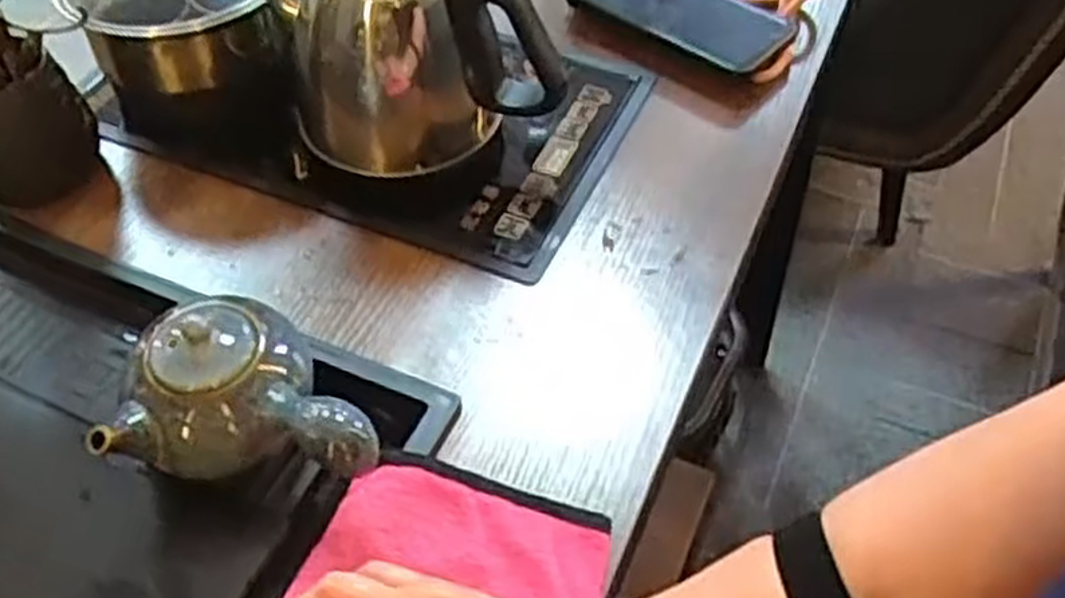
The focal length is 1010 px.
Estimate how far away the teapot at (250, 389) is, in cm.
49.7
